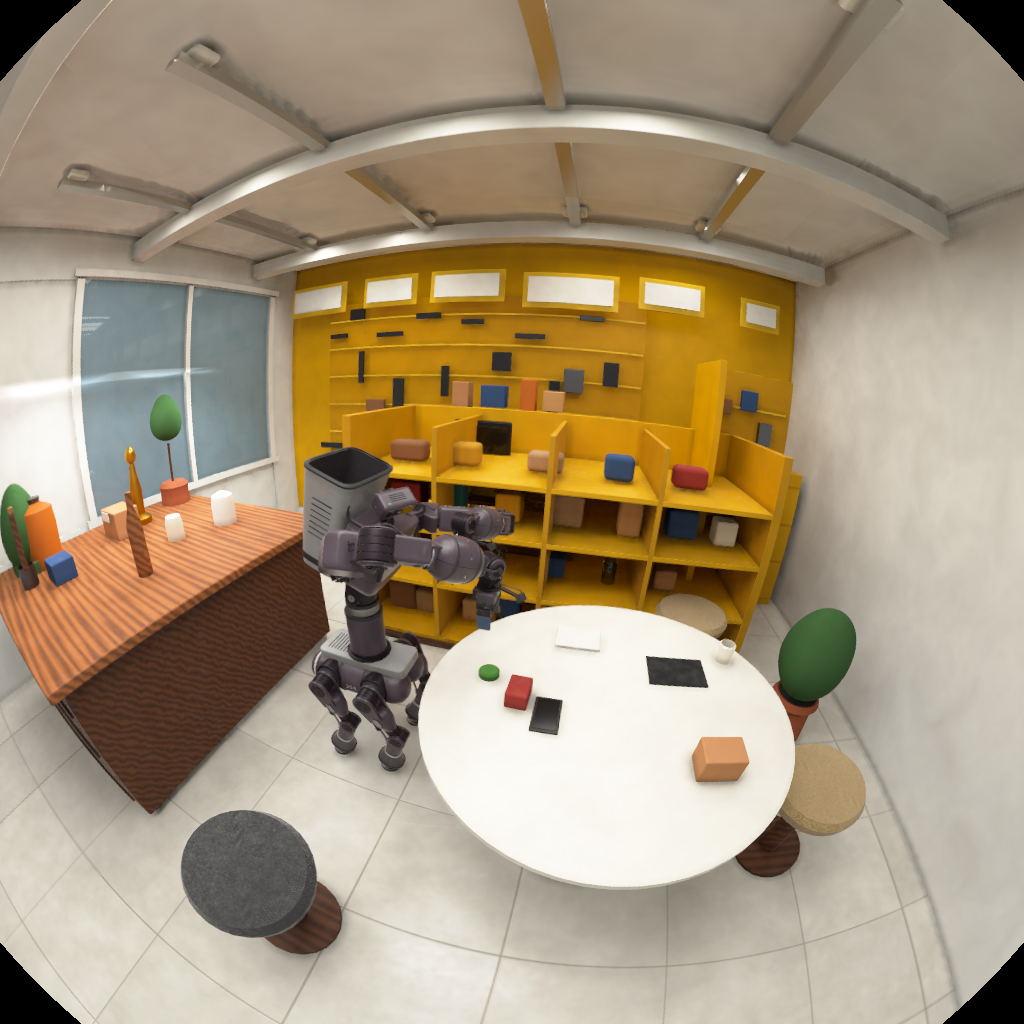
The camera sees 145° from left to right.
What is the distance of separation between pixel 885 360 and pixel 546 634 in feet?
9.04

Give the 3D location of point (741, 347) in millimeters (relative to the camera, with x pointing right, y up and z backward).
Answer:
(2176, 1560, -3178)

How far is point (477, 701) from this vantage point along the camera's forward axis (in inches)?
44.93

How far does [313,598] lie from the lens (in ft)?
7.64

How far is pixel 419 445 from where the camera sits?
8.229 feet

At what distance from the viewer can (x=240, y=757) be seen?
4.755 ft

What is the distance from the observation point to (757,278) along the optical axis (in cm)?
291.9

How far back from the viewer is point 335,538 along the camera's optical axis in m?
0.96

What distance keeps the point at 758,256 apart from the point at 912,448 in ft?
6.02

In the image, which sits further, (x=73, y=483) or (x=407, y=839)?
(x=73, y=483)

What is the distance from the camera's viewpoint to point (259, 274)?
3070 mm

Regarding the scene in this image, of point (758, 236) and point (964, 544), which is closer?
point (964, 544)

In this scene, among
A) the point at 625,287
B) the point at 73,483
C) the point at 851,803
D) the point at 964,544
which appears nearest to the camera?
the point at 851,803

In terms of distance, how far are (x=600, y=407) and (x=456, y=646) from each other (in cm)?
275.9

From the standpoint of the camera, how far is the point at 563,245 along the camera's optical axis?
10.572 ft

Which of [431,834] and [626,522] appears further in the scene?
[626,522]

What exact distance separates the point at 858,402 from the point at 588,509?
2.24 metres

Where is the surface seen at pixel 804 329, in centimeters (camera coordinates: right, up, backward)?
(272.4, 170.0, -279.3)

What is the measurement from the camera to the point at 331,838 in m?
1.18

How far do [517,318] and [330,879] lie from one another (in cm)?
410.4

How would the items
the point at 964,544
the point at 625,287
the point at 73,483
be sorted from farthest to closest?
the point at 625,287
the point at 73,483
the point at 964,544

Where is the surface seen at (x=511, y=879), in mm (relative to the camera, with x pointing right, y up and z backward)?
(-2, -1436, -1113)

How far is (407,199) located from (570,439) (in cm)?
223.1
